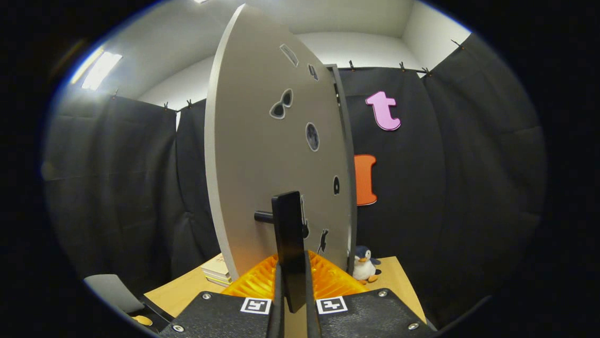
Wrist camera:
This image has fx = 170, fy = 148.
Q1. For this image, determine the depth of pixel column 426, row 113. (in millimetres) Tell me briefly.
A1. 560 mm, roughly.

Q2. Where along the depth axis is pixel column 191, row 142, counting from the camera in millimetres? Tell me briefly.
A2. Approximately 832 mm.

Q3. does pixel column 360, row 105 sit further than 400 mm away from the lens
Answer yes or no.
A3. yes

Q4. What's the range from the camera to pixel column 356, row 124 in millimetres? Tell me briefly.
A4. About 620 mm from the camera.

